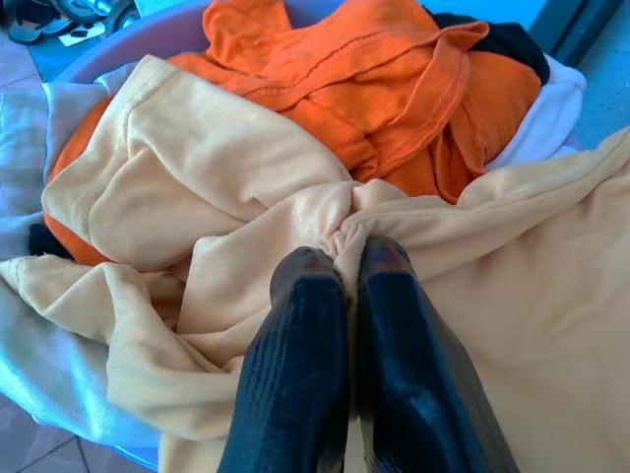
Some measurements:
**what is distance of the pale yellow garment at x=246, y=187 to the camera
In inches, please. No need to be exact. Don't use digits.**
five inches

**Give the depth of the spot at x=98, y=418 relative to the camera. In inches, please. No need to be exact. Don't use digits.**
five inches

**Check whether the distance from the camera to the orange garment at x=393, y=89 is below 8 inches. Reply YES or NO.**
YES

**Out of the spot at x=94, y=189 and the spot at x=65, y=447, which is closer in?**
the spot at x=94, y=189

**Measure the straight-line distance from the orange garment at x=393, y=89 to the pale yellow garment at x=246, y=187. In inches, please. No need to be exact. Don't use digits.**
three inches

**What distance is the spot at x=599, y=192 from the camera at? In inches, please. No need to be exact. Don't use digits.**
five inches

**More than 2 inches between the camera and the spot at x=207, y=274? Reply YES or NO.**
YES

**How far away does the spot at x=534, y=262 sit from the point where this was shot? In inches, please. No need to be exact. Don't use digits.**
five inches

